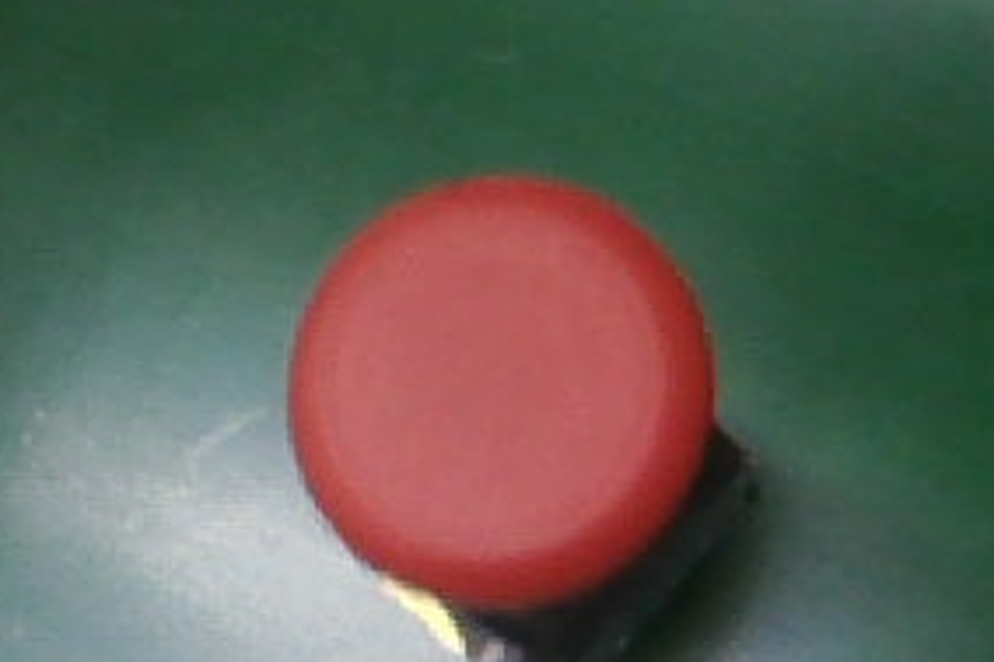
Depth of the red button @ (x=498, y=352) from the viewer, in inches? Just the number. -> 5.7
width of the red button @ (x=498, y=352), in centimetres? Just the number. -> 3.6
